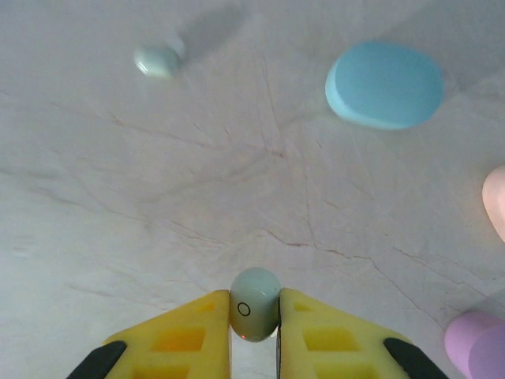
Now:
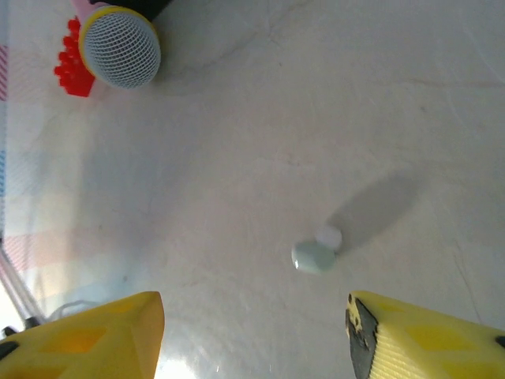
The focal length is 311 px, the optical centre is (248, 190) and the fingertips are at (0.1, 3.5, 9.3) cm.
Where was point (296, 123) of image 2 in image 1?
out of view
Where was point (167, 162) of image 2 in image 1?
out of view
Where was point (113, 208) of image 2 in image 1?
out of view
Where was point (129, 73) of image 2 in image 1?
out of view
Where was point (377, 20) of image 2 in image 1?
out of view
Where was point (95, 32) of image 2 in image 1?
out of view
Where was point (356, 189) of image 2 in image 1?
[199, 13]
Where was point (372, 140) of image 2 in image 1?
out of view
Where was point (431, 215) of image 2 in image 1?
[250, 37]
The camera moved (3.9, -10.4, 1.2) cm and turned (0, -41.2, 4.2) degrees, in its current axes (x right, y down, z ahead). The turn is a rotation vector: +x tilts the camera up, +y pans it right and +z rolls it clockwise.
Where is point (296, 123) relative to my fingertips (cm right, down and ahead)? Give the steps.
In image 1: out of view, so can't triangulate
Depth ≈ 16.2 cm
Right of the camera = (x − centre x) × depth ÷ focal length = (296 − 248) × 16.2 ÷ 311 = 2.5 cm
Down from the camera = (y − centre y) × depth ÷ focal length = (123 − 190) × 16.2 ÷ 311 = -3.5 cm
From the fingertips = (right, down, depth) − fingertips = (2.5, -3.5, 16.2) − (0.1, 3.5, 9.3) = (2.4, -7.0, 6.9) cm
Would the fingertips close on that exact spot? no
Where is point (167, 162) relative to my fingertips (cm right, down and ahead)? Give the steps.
In image 1: out of view, so can't triangulate
Depth ≈ 23.2 cm
Right of the camera = (x − centre x) × depth ÷ focal length = (167 − 248) × 23.2 ÷ 311 = -6.0 cm
Down from the camera = (y − centre y) × depth ÷ focal length = (162 − 190) × 23.2 ÷ 311 = -2.1 cm
From the fingertips = (right, down, depth) − fingertips = (-6.0, -2.1, 23.2) − (0.1, 3.5, 9.3) = (-6.1, -5.6, 13.9) cm
Would the fingertips close on that exact spot? no
